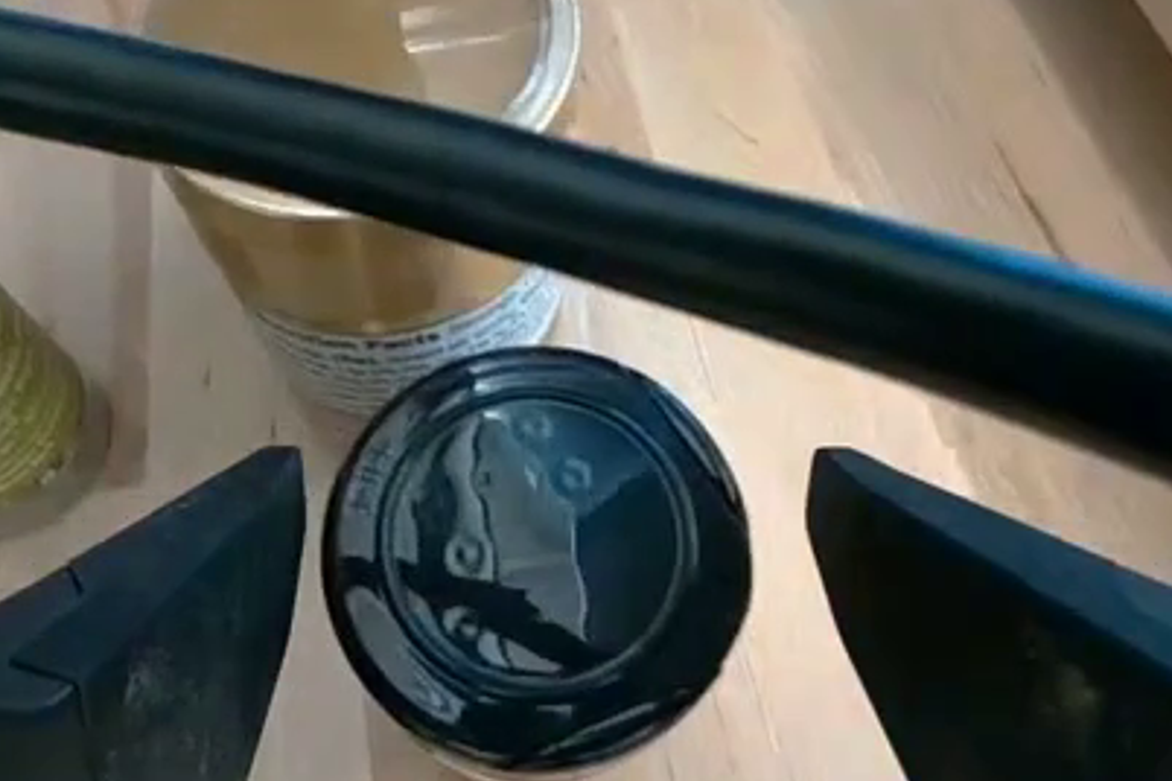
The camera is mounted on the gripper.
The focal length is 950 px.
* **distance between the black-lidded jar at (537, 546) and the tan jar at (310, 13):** 8 centimetres
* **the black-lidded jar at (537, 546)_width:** 4 centimetres
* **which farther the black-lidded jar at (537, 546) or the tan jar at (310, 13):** the tan jar
